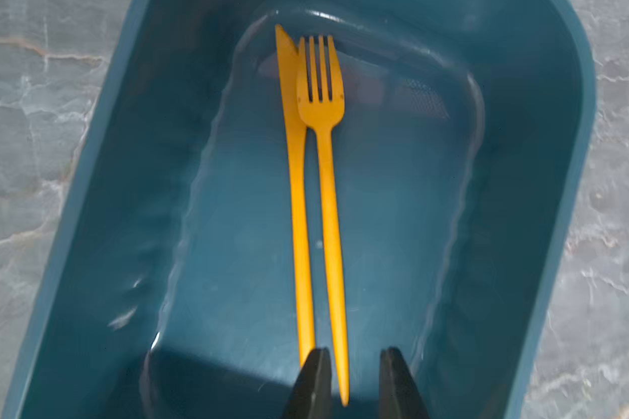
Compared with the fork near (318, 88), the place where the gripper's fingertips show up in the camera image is lower.
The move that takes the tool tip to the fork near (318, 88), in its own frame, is 0.015 metres left, 0.050 metres up and 0.106 metres forward.
